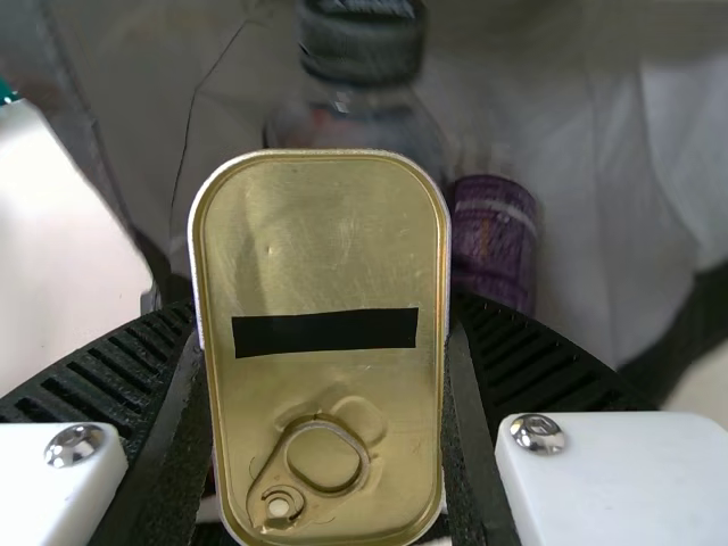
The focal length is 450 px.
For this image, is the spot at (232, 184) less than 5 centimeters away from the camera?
No.
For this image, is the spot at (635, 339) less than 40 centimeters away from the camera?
Yes.
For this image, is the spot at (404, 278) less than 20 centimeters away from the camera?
Yes.
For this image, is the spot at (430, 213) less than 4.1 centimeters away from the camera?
No.
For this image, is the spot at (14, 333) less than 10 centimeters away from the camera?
No.
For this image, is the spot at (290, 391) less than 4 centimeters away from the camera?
No.
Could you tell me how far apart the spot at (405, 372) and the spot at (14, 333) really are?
29.4 centimeters.
